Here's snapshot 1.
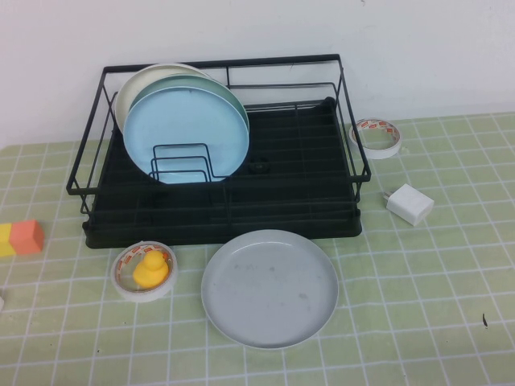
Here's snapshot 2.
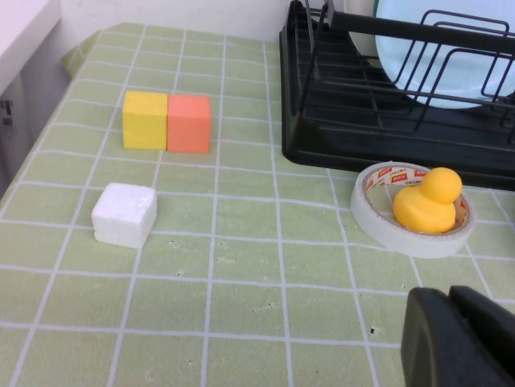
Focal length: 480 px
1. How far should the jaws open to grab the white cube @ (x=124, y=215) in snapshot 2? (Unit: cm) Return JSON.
{"value_cm": 4.5}
